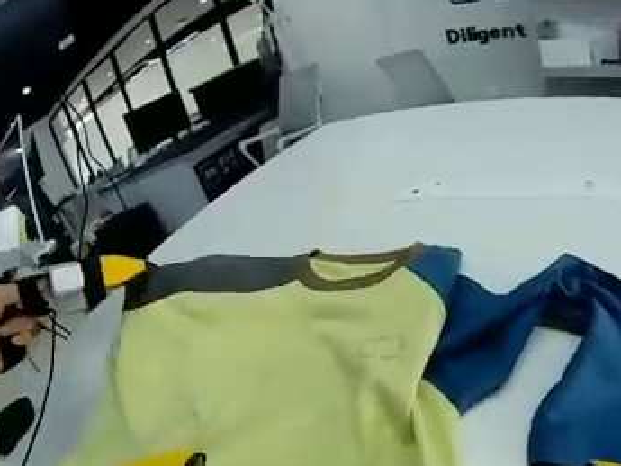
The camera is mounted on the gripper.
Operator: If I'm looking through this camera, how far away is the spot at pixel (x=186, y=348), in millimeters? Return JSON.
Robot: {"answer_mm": 354}
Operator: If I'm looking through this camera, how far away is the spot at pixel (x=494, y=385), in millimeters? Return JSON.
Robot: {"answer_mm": 196}
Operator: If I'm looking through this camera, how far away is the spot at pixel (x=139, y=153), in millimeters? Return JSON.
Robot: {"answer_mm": 2616}
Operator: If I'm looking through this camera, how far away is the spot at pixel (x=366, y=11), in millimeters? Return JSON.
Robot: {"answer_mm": 2291}
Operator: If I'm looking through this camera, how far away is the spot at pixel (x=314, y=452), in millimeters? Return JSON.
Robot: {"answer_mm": 204}
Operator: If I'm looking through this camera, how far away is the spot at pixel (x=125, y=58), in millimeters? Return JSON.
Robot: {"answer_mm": 4118}
